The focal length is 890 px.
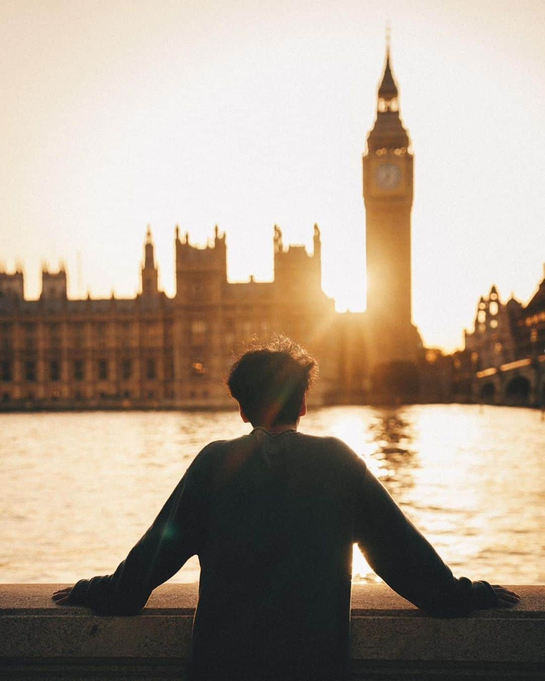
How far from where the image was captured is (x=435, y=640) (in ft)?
8.93

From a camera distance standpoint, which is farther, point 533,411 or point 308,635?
point 533,411

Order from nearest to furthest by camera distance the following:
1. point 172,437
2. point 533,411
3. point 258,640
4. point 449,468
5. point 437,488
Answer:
point 258,640 < point 437,488 < point 449,468 < point 172,437 < point 533,411

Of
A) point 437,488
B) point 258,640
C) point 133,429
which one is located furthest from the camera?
point 133,429

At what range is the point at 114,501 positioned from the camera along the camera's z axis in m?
19.6

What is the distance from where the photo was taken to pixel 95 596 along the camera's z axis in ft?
9.18

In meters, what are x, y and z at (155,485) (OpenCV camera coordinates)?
(-2.87, 3.54, 21.92)

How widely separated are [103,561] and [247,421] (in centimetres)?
1149

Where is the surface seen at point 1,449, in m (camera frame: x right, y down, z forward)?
(-10.30, 4.15, 34.03)

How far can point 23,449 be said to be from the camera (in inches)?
1337

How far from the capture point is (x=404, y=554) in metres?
2.77

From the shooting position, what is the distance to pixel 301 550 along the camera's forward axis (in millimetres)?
2609

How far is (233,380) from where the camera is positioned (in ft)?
9.50

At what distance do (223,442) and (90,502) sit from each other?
17479 mm

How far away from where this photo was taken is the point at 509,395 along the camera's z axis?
74.4m

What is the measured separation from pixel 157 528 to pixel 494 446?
29.6 m

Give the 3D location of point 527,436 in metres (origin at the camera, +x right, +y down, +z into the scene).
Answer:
(10.16, 3.83, 35.62)

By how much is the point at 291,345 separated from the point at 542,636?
118 centimetres

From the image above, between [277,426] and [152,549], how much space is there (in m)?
0.54

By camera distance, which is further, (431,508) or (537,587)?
(431,508)

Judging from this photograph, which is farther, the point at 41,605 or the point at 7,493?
the point at 7,493

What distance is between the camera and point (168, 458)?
28234 mm

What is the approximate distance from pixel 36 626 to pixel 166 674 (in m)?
0.43
